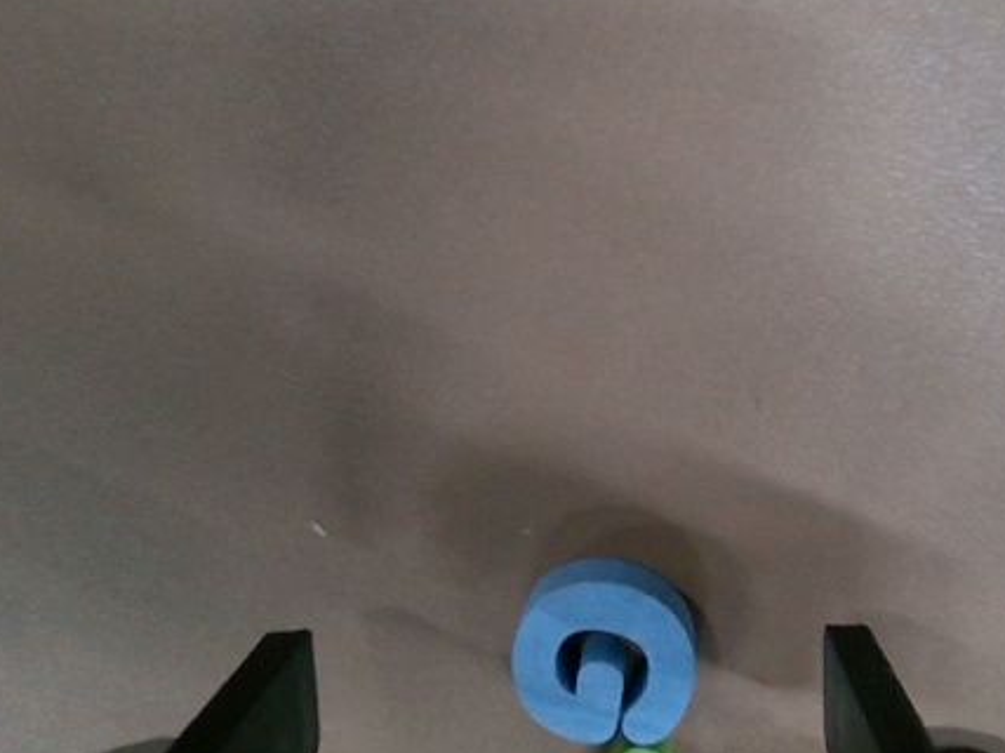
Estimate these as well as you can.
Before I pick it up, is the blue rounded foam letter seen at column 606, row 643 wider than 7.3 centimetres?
Nope
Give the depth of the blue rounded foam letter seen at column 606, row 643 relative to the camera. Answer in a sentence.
The blue rounded foam letter seen at column 606, row 643 sits 15.6 centimetres from the camera.
